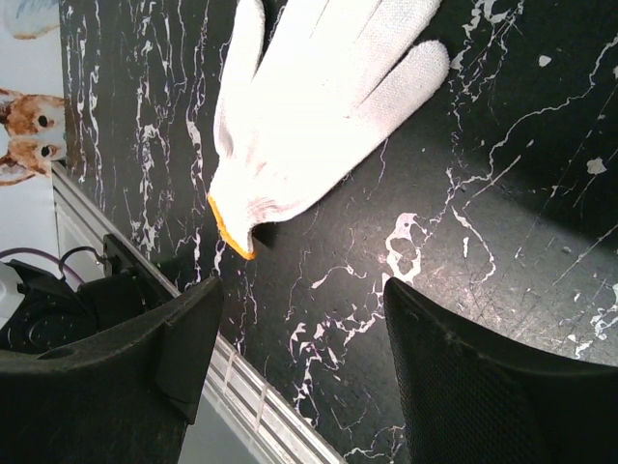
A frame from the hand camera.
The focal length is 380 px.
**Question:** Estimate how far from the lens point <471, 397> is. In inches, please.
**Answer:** 2.8 in or so.

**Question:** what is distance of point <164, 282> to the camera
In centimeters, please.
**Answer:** Point <164, 282> sits about 43.2 cm away.

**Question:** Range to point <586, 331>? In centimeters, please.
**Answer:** Maybe 16.6 cm.

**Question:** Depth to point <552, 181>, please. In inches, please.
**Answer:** Roughly 6.4 in from the viewpoint.

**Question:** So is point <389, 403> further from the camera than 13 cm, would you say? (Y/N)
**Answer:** Y

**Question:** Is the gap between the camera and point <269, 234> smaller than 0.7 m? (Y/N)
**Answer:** Y

